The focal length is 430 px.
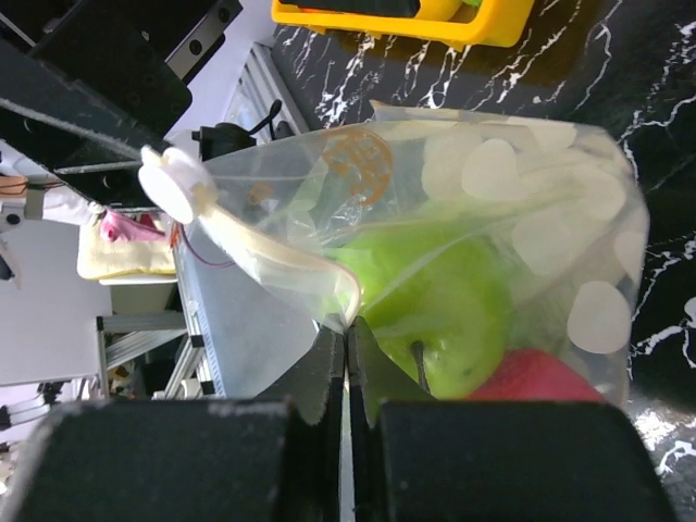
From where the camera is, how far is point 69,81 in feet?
0.386

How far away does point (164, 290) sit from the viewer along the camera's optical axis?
2.930m

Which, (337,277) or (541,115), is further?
(541,115)

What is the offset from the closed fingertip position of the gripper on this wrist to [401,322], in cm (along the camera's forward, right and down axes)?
(0.8, 2.0, 0.2)

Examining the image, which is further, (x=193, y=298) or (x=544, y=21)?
(x=193, y=298)

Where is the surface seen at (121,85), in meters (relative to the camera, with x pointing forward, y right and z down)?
(0.159, -0.087, -0.068)

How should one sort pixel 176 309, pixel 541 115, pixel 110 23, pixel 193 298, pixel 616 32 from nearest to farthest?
pixel 110 23
pixel 616 32
pixel 541 115
pixel 193 298
pixel 176 309

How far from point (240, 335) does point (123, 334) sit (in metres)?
2.013

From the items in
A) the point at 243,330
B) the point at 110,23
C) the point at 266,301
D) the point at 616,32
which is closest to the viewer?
the point at 110,23

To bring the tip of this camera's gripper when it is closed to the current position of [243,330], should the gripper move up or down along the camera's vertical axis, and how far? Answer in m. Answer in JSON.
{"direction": "down", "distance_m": 0.093}

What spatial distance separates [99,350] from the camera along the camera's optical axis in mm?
2130

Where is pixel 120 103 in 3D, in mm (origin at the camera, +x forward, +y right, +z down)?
(161, -89, -62)

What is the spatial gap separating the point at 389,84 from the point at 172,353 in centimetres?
290.1

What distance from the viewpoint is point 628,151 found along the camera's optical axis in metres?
0.281

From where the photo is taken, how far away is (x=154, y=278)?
225.8 centimetres

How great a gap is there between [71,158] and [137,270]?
2.189 meters

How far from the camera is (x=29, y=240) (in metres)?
2.035

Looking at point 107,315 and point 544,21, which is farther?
point 107,315

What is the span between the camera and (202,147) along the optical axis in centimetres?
48.9

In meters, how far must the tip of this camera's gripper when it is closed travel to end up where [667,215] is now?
0.235

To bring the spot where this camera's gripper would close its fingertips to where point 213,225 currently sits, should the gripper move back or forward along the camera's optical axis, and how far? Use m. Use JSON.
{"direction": "back", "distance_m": 0.019}

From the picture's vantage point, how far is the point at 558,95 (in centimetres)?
32.0

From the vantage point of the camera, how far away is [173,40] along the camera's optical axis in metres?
0.179

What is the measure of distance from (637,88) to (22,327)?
2397mm

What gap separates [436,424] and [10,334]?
2.421 metres

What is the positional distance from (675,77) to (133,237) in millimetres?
1522

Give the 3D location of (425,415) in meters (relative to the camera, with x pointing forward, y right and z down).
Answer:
(0.039, 0.007, 0.014)
